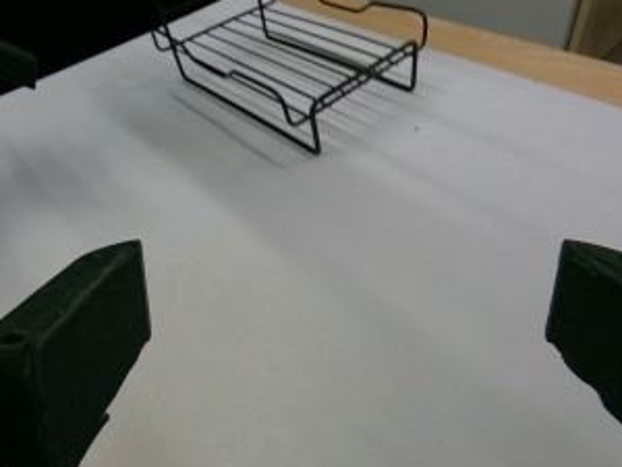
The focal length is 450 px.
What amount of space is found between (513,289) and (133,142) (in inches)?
12.15

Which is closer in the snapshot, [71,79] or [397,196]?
[397,196]

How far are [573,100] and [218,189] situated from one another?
0.269 meters

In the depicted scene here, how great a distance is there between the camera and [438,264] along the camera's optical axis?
9.79 inches

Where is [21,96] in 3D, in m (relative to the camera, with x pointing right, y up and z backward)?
(-0.302, 0.143, -0.462)

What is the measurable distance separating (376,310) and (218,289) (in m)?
0.089

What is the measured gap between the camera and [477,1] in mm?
1407

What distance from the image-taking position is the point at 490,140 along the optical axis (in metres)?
0.314

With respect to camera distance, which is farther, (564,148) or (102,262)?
(564,148)

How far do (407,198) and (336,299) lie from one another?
8.7 centimetres

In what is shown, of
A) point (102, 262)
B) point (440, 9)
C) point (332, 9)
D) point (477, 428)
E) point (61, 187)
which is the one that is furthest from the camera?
point (440, 9)

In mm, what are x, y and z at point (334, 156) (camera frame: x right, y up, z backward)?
(17, 56, -326)

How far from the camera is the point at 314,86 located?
39.6 cm

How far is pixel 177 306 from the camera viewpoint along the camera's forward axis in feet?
0.826

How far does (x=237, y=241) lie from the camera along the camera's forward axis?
0.920 ft

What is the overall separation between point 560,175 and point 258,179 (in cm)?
19.8

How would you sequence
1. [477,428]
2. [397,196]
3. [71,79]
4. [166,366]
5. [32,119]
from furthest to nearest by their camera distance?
[71,79] > [32,119] > [397,196] > [166,366] > [477,428]

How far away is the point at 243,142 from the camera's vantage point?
1.159 ft

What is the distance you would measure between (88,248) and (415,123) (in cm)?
24.8

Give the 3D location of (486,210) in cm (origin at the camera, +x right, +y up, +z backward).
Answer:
(10.5, 1.4, -27.1)

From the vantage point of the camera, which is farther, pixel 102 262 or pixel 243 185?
pixel 243 185

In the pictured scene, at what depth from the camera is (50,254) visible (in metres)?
0.294

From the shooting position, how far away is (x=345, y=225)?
0.912 feet
